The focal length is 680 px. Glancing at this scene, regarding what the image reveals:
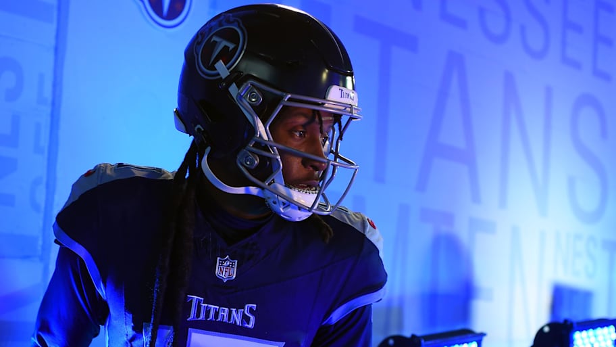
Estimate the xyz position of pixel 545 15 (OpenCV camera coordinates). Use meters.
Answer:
(1.14, -0.76, 3.26)

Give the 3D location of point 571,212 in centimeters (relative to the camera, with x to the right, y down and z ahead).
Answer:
(132, 19, 340)

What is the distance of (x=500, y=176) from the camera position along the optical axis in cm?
297

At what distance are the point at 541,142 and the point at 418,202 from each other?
964mm

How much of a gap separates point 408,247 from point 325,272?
1.37 metres

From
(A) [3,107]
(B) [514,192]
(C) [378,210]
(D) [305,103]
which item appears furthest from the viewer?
(B) [514,192]

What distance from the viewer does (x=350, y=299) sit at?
1.23 meters

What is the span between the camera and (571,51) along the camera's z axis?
343 cm

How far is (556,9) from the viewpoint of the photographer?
3.34m

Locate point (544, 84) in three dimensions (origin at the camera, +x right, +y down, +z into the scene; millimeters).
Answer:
(1124, -421, 3234)

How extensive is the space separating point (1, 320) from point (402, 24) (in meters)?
1.70

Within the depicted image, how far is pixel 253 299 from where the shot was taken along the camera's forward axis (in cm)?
116

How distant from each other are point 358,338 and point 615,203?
116 inches

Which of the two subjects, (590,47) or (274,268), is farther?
(590,47)

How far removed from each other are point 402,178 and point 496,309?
85 cm

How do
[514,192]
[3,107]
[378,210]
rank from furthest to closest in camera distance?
[514,192] > [378,210] > [3,107]

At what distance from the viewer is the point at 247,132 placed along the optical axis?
1.15 metres

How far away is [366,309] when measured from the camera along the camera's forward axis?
126 cm

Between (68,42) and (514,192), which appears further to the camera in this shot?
(514,192)

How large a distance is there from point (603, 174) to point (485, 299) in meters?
1.21

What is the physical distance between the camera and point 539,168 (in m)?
3.20

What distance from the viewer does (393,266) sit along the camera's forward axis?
2.49m
